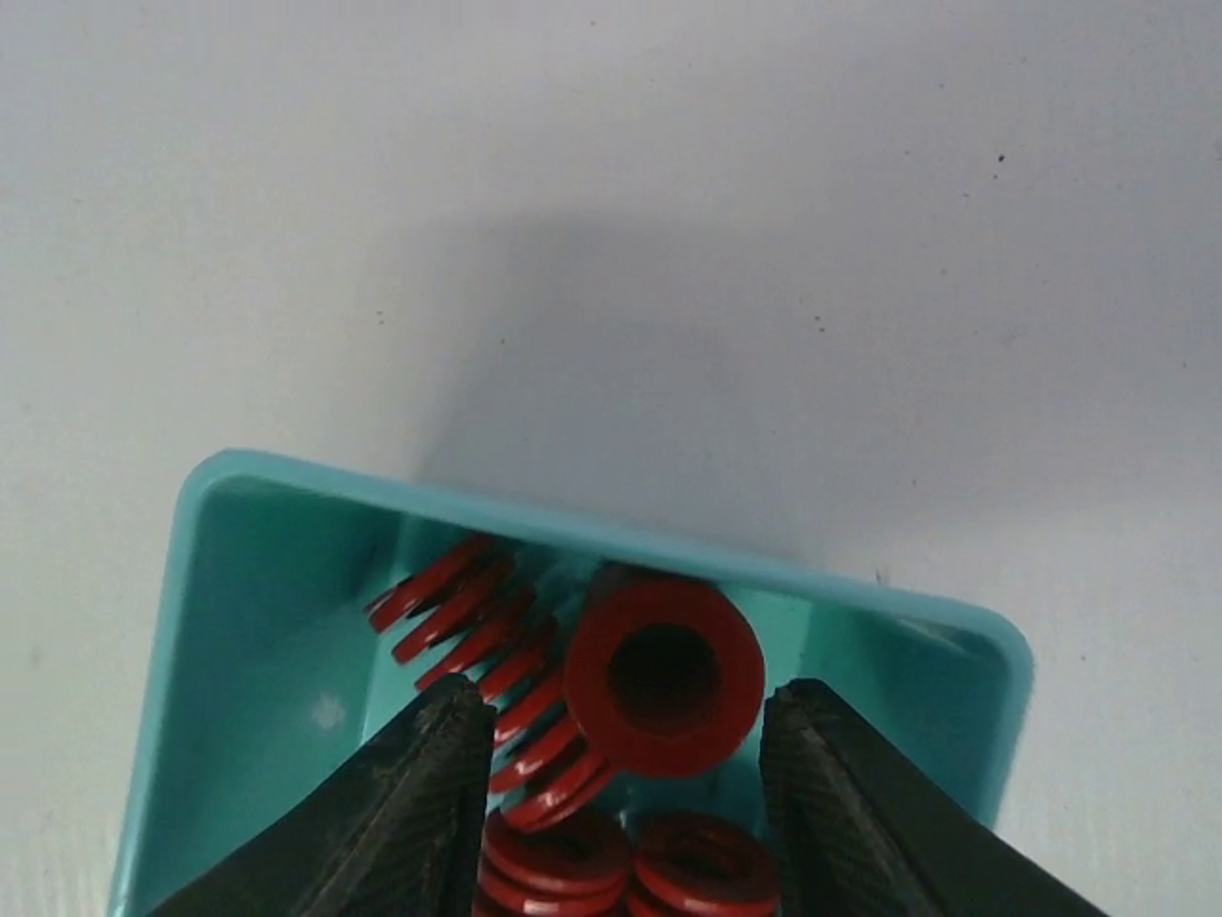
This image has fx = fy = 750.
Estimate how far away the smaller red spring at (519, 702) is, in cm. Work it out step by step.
Actual size ≈ 4.9 cm
Edges: (426, 568), (587, 800)
Size in the image = √((587 - 426)² + (800 - 568)²) = 282 px
Distance from the camera = focal length · actual size / size in the image = 750 · 4.9 / 282 = 13.0 cm
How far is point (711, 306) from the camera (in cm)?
16.4
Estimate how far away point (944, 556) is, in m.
0.17
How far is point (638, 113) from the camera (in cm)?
16.3
